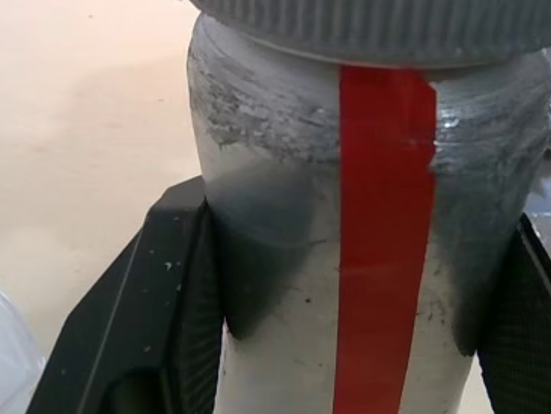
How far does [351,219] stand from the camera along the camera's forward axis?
0.208 feet

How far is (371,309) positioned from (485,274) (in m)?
0.015

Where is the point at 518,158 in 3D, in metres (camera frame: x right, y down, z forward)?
(0.026, -0.005, 0.063)

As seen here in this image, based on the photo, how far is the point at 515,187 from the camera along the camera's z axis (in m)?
0.066

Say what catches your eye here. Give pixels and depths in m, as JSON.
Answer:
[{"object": "jar", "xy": [363, 289], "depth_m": 0.069}]

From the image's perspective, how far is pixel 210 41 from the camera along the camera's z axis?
0.066 m

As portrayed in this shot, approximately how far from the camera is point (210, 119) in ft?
0.221

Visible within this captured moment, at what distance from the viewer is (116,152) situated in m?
0.295

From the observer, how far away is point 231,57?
0.206 ft

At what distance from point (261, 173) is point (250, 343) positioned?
3.0 centimetres

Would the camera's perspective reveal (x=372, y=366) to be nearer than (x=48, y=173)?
Yes

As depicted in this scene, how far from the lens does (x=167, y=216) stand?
7.7 cm

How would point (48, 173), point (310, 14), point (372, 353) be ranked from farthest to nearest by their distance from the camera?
point (48, 173) > point (372, 353) > point (310, 14)

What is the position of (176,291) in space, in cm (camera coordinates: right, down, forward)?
(-1.1, 0.9, 6.7)

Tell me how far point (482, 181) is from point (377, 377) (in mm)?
31

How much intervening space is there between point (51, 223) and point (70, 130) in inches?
2.97

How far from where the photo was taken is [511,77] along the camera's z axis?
0.195ft
